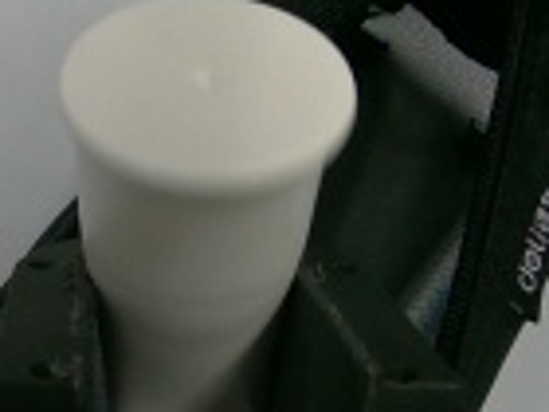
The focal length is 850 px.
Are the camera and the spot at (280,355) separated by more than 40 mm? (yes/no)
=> Yes.
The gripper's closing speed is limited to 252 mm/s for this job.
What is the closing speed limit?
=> The closing speed limit is 252 mm/s.
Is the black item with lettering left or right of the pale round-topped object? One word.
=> Right
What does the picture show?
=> A white, round-topped object sits between dark gripper jaws, with a black item bearing white lettering to the right.
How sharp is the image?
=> Blurry and low resolution
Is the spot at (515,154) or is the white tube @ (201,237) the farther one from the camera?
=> It would be the spot at (515,154).
